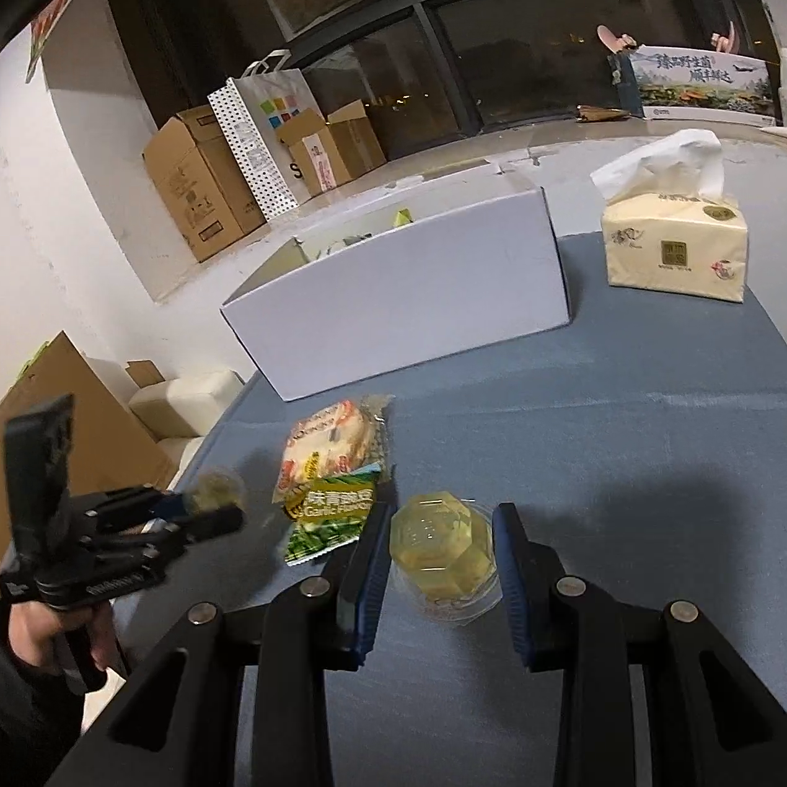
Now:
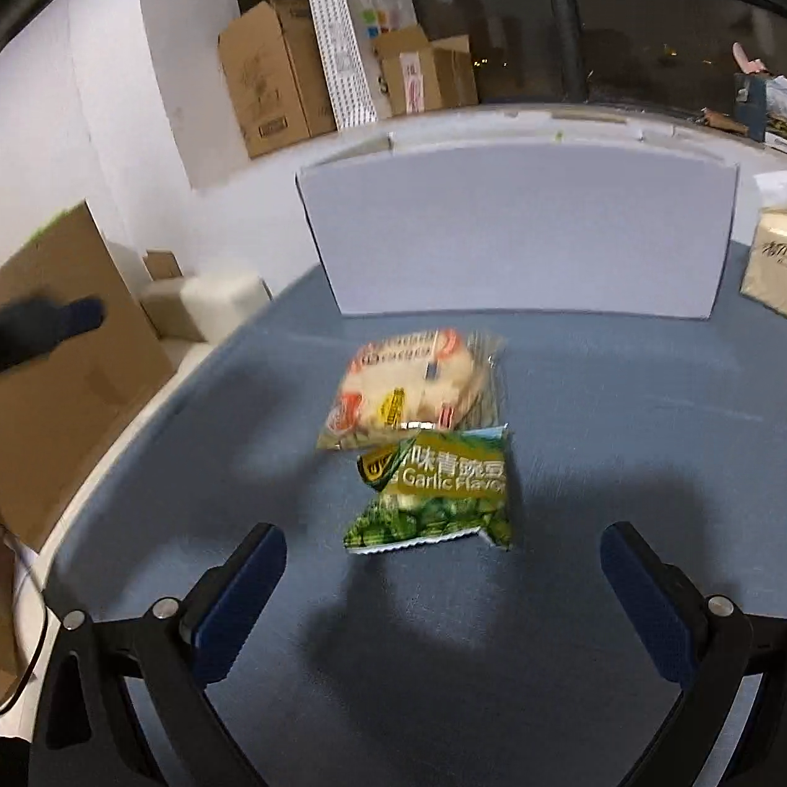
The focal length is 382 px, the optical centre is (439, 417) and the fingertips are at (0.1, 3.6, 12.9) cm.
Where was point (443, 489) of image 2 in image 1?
[330, 514]
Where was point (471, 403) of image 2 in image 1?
[364, 450]
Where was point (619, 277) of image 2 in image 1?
[475, 318]
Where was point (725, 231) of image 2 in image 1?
[551, 246]
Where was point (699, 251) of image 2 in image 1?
[534, 272]
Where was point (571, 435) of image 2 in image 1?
[436, 457]
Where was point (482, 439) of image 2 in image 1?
[360, 475]
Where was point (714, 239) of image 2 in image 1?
[543, 258]
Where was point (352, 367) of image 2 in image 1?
[288, 443]
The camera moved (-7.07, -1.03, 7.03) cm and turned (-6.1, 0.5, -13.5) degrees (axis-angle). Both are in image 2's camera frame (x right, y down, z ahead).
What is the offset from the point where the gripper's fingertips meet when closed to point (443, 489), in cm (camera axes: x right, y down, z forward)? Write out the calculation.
Same point in image 1: (330, 514)
Lens distortion: small
Corrected for the turn = (330, 514) rotated by (6.1, -0.5, 13.5) degrees = (314, 444)
Disparity in x = 314 − 443 = -129 px
Pixels from centre = 314 − 439 = -125 px
Depth = (focal length × move right − pixels from centre × move ahead) / disparity = (382 × (-7.07) − (-125) × 7.03) / (-129) = (-2700.74 − (-878.75)) / (-129) = -1821.99 / (-129) = 14.1 cm
Right of the camera = (x − centre x) × depth / focal length = (443 − 439) × 14.1 / 382 = 0.1 cm
Down from the camera = (y − centre y) × depth / focal length = (489 − 417) × 14.1 / 382 = 2.7 cm
From the fingertips = (right, down, depth) − fingertips = (0.1, 2.7, 14.1) − (0.1, 3.6, 12.9) = (0.0, -0.9, 1.2) cm
If I closed now, would that point be between the fingertips? maybe
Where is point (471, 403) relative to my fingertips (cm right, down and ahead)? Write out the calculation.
Same point in image 1: (364, 450)
Lens distortion: small
Corrected for the turn = (364, 450) rotated by (6.1, -0.5, 13.5) degrees = (360, 391)
Disparity in x = 360 − 471 = -111 px
Pixels from centre = 360 − 439 = -79 px
Depth = (focal length × move right − pixels from centre × move ahead) / disparity = (382 × (-7.07) − (-79) × 7.03) / (-111) = (-2700.74 − (-555.37)) / (-111) = -2145.37 / (-111) = 19.3 cm
Right of the camera = (x − centre x) × depth / focal length = (471 − 439) × 19.3 / 382 = 1.6 cm
Down from the camera = (y − centre y) × depth / focal length = (403 − 417) × 19.3 / 382 = -0.7 cm
From the fingertips = (right, down, depth) − fingertips = (1.6, -0.7, 19.3) − (0.1, 3.6, 12.9) = (1.5, -4.3, 6.4) cm
If I closed now, would that point be between the fingertips? no
